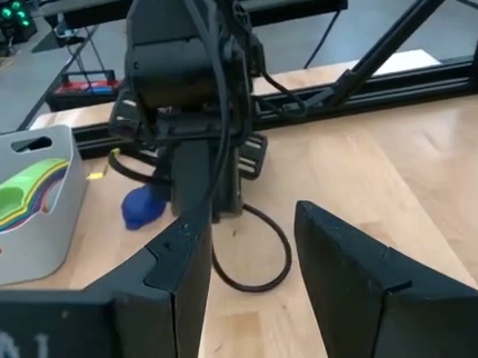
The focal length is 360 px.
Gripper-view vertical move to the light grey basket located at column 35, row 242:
down
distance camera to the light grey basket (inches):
13.9
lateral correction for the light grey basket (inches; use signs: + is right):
-7.6
